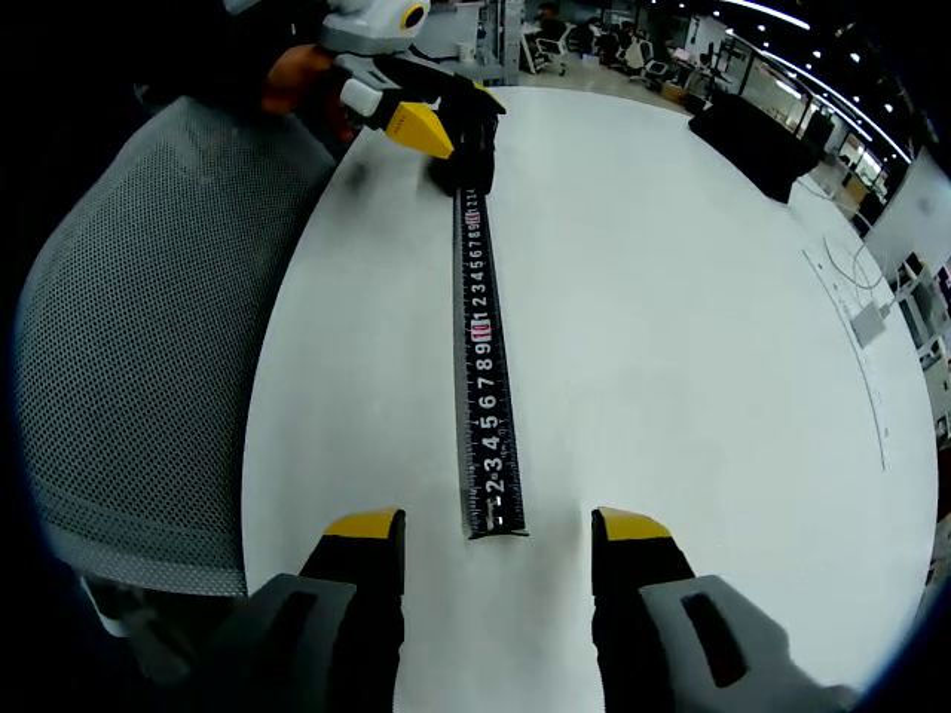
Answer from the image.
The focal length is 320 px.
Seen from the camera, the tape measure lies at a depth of twelve centimetres.
